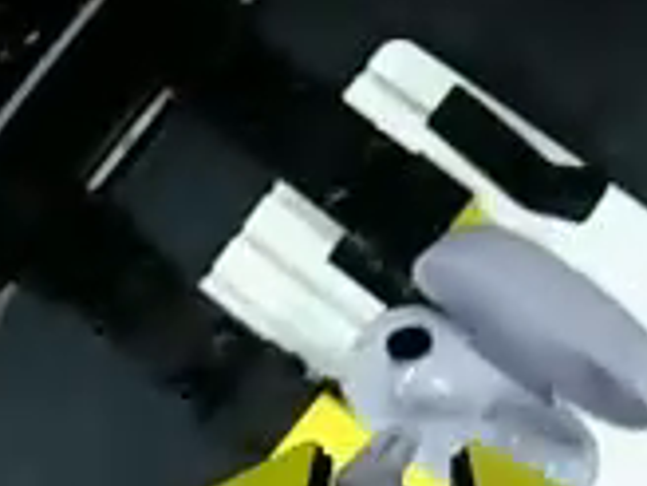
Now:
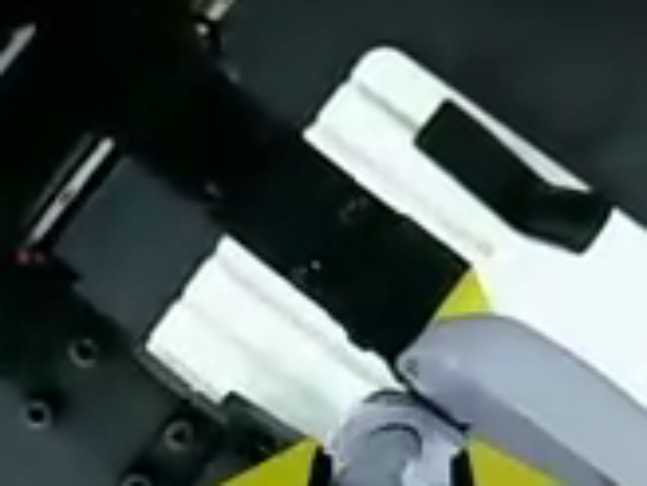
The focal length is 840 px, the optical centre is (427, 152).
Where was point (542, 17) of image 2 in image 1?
[545, 11]
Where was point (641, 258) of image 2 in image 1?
[636, 230]
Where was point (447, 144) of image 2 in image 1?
[456, 125]
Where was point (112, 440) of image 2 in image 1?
[168, 349]
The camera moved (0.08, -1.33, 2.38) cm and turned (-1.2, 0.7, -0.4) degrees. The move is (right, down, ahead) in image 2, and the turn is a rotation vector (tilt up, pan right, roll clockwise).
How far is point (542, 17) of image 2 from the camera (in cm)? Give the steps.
In image 1: (545, 11)
Lens distortion: small
Without the rotation = (545, 11) rotated by (1.2, -0.7, 0.4) degrees = (536, -6)
Shift in y = -6 - 17 = -23 px
Pixels from centre = -6 - 152 = -158 px
Depth = (focal length * move down - pixels from centre * move ahead) / shift = (840 * (-1.33) - (-158) * 2.38) / (-23) = (-1117.2 - (-376.04)) / (-23) = -741.16 / (-23) = 32.2 cm
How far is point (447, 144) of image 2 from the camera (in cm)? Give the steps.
In image 1: (456, 125)
Lens distortion: small
Without the rotation = (456, 125) rotated by (1.2, -0.7, 0.4) degrees = (446, 108)
Shift in y = 108 - 144 = -36 px
Pixels from centre = 108 - 152 = -44 px
Depth = (focal length * move down - pixels from centre * move ahead) / shift = (840 * (-1.33) - (-44) * 2.38) / (-36) = (-1117.2 - (-104.72)) / (-36) = -1012.48 / (-36) = 28.1 cm
